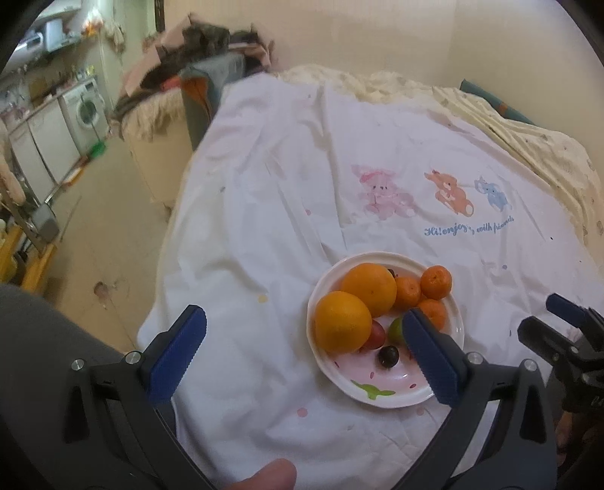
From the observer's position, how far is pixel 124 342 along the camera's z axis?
612 millimetres

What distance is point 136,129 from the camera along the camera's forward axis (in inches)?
21.40

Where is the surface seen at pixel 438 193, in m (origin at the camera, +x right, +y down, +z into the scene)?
(0.278, -0.099, 0.415)

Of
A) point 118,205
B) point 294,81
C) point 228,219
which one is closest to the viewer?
point 228,219

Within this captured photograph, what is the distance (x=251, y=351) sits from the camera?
0.204 meters

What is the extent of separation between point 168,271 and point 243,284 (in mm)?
117

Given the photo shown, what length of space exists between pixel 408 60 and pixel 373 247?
1.735 m

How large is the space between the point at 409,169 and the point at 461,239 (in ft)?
0.654

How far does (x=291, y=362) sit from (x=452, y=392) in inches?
6.87

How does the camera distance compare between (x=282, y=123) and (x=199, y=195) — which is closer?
(x=199, y=195)

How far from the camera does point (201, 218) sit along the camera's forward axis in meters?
0.312

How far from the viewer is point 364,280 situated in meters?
0.238

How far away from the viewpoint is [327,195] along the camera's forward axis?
1.261ft

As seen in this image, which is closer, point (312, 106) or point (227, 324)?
point (227, 324)

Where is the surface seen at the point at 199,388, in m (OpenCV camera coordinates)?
(-0.098, 0.139, 0.173)

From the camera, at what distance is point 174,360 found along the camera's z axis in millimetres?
72

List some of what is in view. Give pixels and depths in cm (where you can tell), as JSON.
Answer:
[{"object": "white bedsheet", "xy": [287, 196], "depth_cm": 36.2}, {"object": "floor", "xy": [102, 226]}, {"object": "washing machine", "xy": [85, 109]}, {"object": "cream blanket", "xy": [509, 124]}]

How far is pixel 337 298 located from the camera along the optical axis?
0.676 ft
